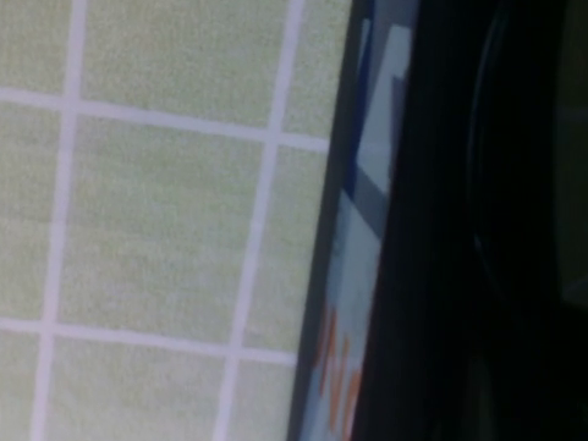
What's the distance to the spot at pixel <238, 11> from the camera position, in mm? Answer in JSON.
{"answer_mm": 148}
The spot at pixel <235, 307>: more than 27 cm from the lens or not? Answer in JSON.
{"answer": false}
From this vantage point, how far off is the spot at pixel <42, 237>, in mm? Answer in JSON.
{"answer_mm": 152}
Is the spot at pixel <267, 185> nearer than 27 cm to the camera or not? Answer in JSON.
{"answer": true}
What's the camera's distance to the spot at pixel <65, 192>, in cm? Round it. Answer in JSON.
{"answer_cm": 15}
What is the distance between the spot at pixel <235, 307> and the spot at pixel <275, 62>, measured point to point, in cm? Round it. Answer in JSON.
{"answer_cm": 5}
